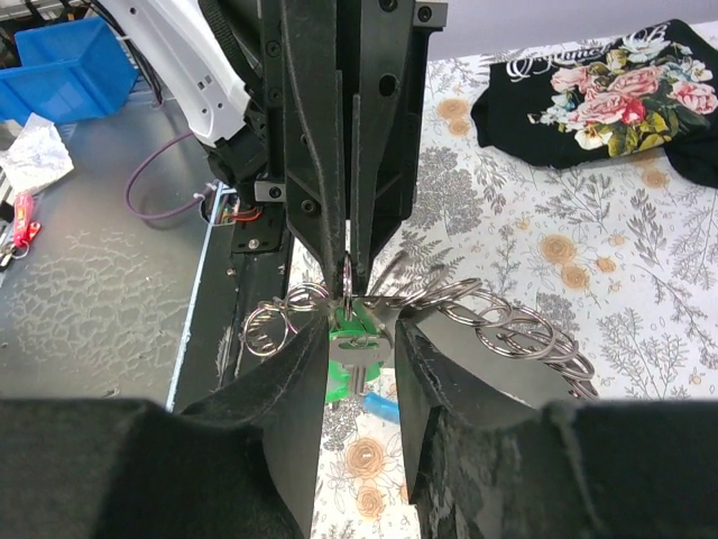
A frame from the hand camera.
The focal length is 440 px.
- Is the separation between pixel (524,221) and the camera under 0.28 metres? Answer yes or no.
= No.
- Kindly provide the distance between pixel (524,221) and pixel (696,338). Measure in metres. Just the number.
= 0.219
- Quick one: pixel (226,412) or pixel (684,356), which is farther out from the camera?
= pixel (684,356)
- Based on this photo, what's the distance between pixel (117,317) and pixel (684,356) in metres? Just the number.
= 0.683
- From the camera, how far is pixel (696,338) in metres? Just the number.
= 0.449
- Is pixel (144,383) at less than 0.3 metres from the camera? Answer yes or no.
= No.
